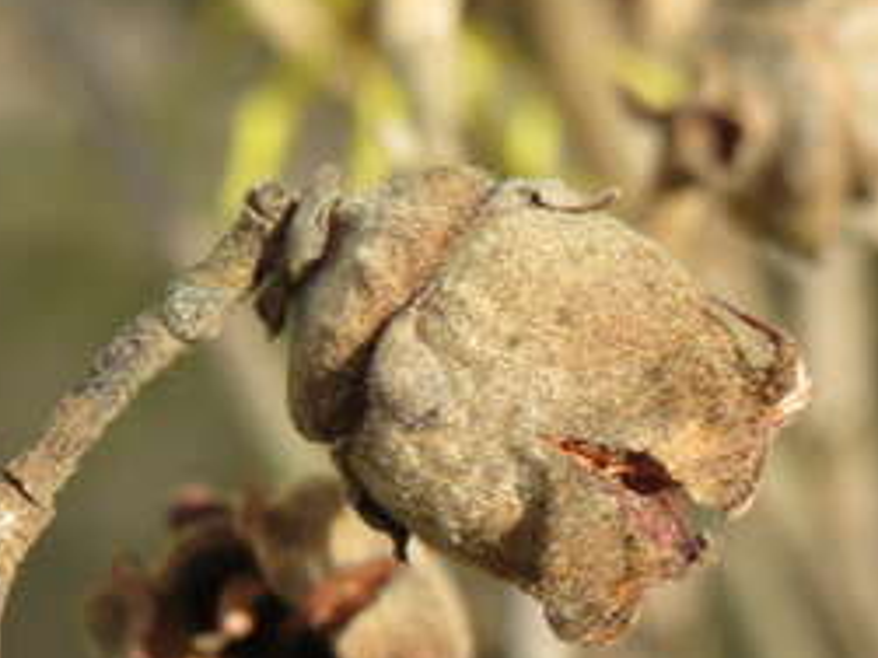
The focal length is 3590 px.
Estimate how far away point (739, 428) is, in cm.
9.1
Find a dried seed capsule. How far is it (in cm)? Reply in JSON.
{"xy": [526, 386], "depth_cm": 9.0}
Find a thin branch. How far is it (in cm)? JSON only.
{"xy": [120, 386], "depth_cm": 9.2}
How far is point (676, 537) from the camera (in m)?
0.090
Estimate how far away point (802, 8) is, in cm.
12.3
